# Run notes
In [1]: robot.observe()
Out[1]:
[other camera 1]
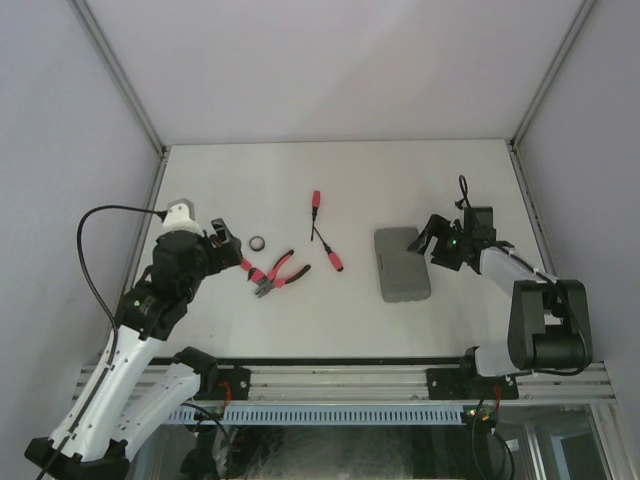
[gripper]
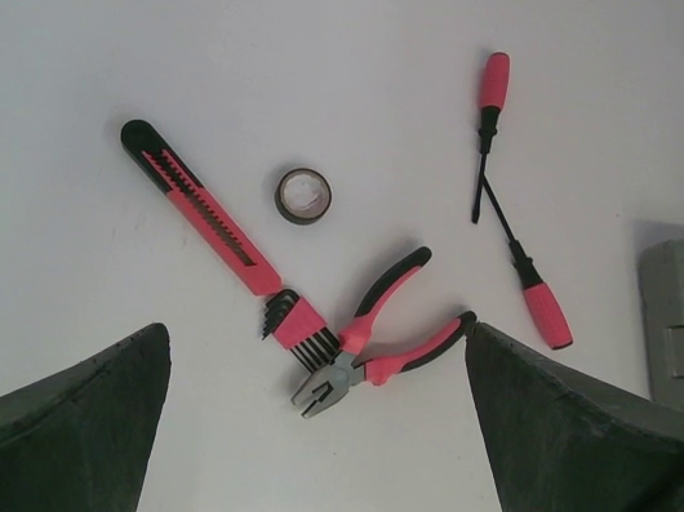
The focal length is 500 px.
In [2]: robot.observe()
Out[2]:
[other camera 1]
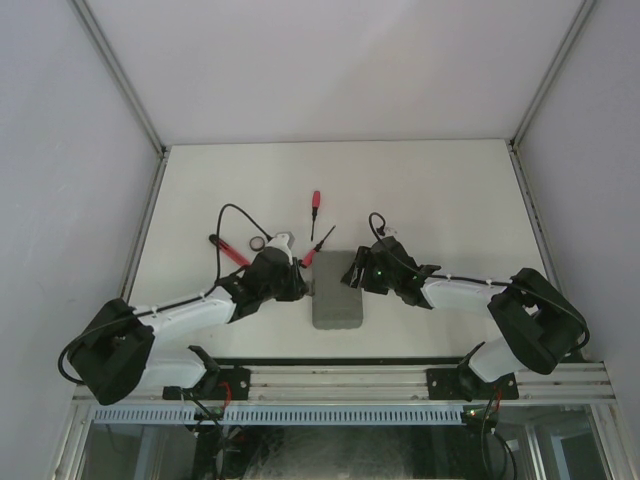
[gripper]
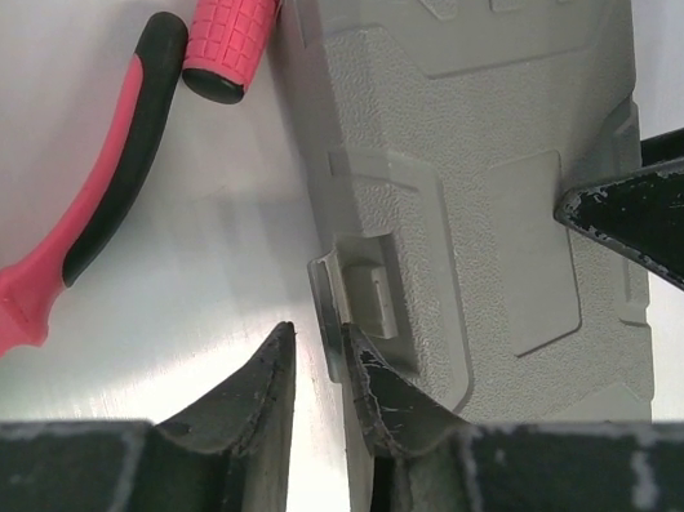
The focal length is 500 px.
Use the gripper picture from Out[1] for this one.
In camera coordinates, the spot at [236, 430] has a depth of 0.338 metres.
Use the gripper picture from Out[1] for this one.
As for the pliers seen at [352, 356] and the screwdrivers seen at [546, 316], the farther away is the screwdrivers.
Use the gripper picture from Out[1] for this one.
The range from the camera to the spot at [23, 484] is 0.073 metres.
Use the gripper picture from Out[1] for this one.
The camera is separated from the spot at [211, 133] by 0.383 metres.
